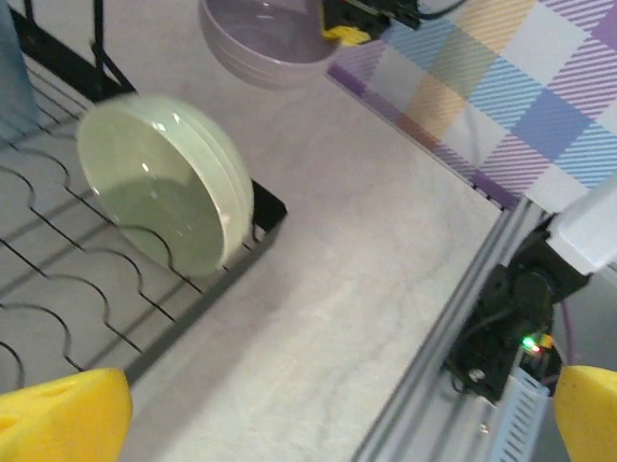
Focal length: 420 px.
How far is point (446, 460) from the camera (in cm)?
38.9
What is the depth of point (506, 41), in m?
0.646
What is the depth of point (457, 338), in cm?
47.9
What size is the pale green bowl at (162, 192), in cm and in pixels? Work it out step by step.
Actual span ≈ 14.2 cm
Edges: (103, 103), (235, 252)
Apparent span = √((235 - 103)² + (252 - 103)²) = 199 px
